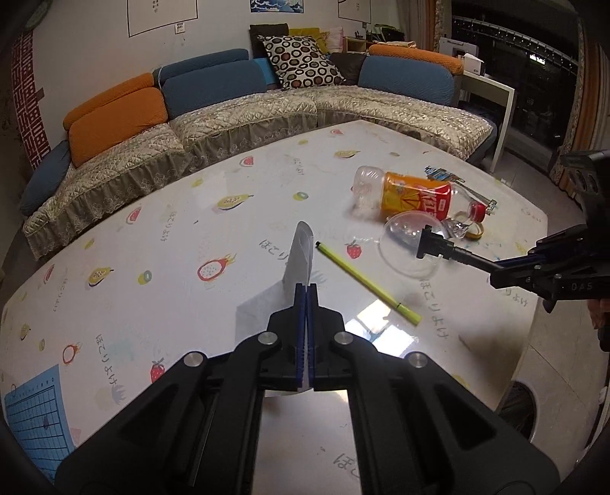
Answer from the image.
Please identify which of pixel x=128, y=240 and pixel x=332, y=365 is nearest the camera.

pixel x=332, y=365

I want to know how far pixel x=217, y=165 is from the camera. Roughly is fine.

20 in

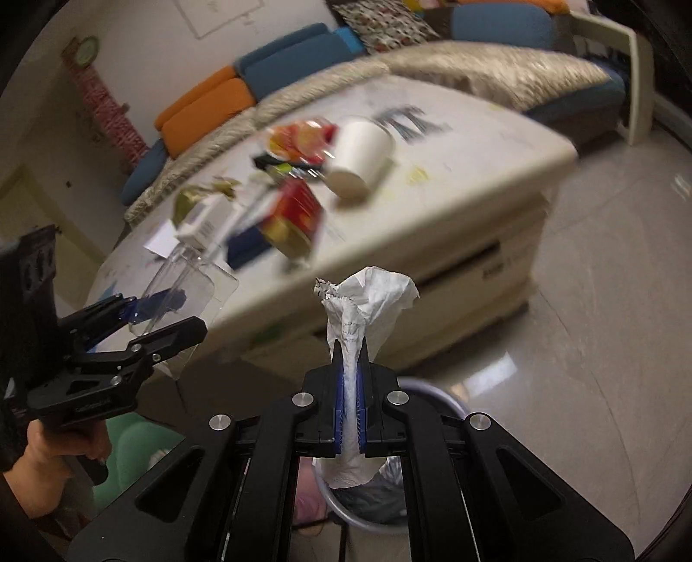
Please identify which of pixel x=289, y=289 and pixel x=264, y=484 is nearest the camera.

pixel x=264, y=484

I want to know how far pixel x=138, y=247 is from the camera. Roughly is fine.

23 in

